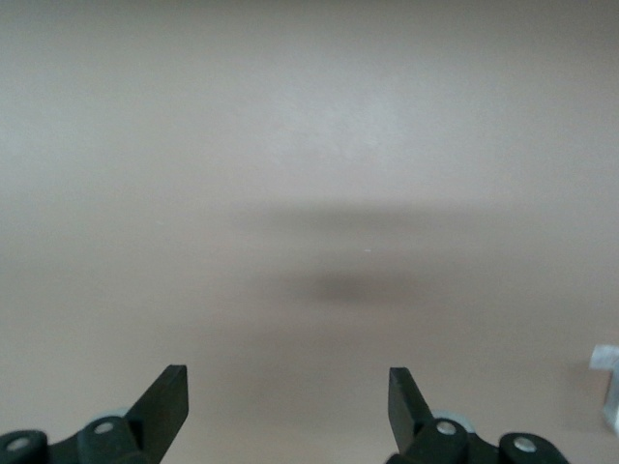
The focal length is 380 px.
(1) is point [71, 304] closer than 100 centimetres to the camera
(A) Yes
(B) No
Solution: A
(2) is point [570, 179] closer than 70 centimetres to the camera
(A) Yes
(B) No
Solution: A
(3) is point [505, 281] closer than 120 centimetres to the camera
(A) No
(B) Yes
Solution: B
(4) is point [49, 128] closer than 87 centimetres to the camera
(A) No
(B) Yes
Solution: B
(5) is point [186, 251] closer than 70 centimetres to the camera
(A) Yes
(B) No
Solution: A
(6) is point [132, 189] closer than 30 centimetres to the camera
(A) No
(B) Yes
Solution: A
